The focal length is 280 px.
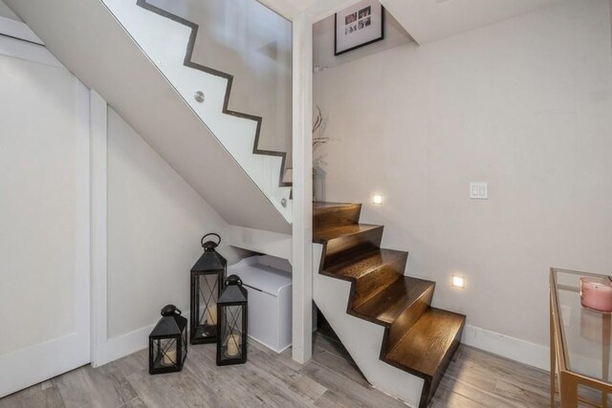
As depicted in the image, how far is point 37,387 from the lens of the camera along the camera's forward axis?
5.25 feet

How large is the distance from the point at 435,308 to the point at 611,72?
1.80 metres

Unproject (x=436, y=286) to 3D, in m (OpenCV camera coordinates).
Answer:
(1.01, 0.64, 2.21)

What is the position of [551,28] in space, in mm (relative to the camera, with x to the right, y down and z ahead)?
(1483, -1064, 1716)

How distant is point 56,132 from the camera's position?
1.65m

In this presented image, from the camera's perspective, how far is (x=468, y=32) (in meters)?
2.00

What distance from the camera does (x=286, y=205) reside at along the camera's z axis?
1900 mm

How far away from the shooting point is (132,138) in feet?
6.29

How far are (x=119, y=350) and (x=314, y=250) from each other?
144 centimetres

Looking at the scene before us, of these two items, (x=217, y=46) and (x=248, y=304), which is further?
(x=248, y=304)

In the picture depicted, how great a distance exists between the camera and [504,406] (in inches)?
58.6

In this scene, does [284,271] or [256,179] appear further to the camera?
[284,271]

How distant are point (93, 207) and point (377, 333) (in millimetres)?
1876

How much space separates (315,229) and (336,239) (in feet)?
0.74

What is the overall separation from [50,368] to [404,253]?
245 centimetres

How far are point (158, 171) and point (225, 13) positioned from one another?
113 centimetres

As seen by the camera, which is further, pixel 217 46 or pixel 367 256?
pixel 367 256

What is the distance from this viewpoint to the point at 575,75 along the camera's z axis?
1658 mm

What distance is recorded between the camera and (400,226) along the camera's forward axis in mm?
2367

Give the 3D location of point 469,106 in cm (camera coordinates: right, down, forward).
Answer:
(116, -69, 200)

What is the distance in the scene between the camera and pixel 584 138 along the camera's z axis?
165cm
